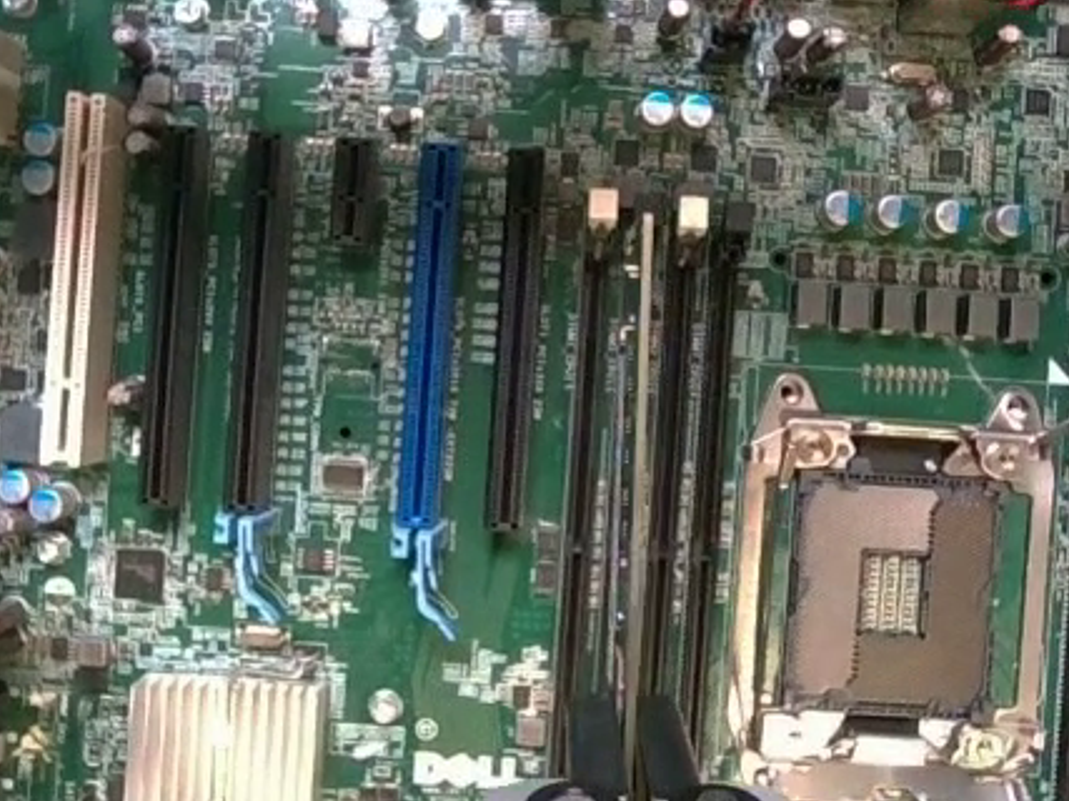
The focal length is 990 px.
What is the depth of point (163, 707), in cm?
23.0
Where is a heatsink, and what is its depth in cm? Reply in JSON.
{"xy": [224, 747], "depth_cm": 23.2}
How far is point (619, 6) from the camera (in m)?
0.242
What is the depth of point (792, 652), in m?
0.239
